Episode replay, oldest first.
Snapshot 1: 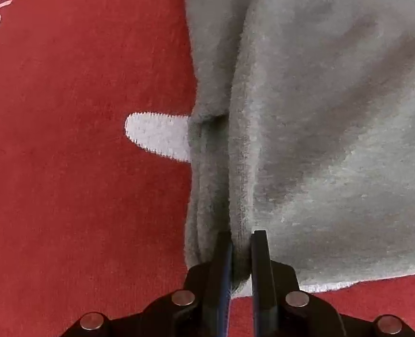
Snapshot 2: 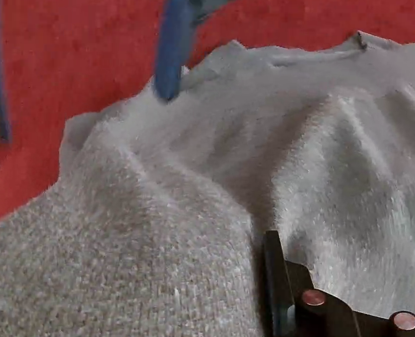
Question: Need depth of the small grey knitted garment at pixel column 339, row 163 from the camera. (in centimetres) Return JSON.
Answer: {"estimate_cm": 14.7}

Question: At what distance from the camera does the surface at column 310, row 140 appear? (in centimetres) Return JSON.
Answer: {"estimate_cm": 15.0}

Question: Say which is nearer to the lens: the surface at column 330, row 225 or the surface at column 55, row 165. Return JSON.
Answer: {"estimate": "surface at column 330, row 225"}

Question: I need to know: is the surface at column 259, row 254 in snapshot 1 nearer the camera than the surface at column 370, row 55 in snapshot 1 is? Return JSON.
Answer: {"estimate": true}

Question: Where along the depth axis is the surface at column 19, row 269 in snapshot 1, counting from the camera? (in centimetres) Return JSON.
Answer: {"estimate_cm": 15.6}

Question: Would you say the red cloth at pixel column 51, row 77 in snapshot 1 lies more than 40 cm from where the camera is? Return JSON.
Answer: {"estimate": false}

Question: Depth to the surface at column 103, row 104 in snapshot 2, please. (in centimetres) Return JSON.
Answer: {"estimate_cm": 31.6}

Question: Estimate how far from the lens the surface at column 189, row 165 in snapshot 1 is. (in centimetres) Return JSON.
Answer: {"estimate_cm": 17.2}

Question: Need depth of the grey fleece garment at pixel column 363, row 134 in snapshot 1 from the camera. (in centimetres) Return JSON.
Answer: {"estimate_cm": 15.6}

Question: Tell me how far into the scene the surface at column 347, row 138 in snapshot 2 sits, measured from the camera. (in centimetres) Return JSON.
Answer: {"estimate_cm": 15.3}

